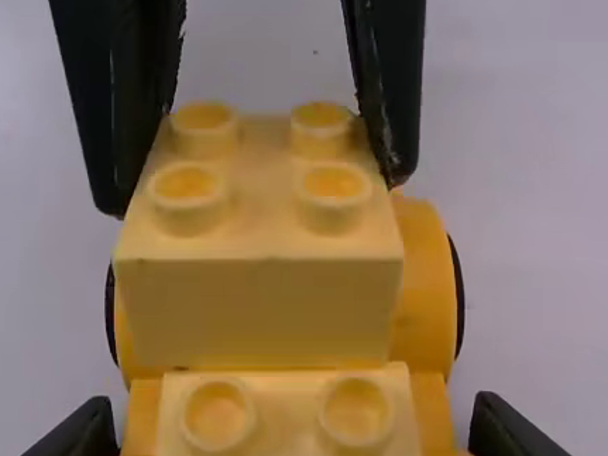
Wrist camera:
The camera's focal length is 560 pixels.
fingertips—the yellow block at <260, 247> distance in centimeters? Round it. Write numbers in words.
Four centimetres
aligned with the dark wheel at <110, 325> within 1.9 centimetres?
No
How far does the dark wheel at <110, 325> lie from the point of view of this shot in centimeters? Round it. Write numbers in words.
Nine centimetres
